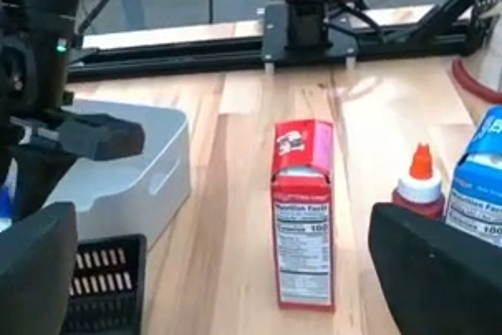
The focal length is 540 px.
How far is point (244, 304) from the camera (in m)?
0.413
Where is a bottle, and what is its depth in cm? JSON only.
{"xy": [418, 191], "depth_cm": 35.8}
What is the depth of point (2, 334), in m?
0.073
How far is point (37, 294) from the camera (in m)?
0.085
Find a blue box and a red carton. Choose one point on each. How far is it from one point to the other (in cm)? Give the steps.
Blue box: pixel (499, 165), depth ≈ 31.3 cm
Red carton: pixel (300, 173), depth ≈ 33.9 cm
Gap across the image ≈ 11.2 cm
Depth gap = 33.9 - 31.3 = 2.6 cm
Total distance = √(gap across the image² + depth gap²) = √(11.2² + 2.6²) = 11.5 cm
